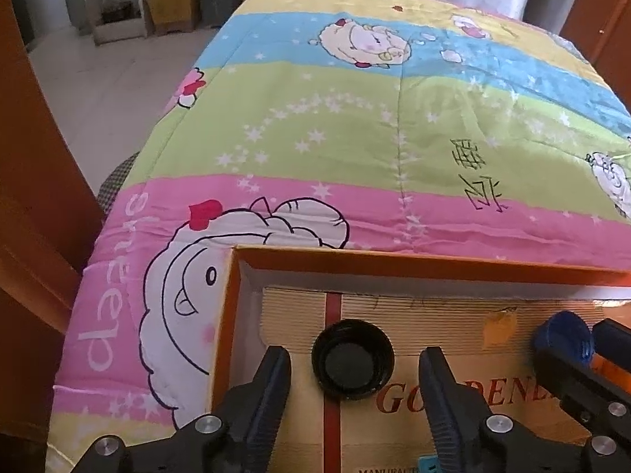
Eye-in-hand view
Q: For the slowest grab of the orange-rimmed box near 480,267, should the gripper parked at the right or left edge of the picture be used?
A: Left
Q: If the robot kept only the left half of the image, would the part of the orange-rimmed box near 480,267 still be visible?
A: No
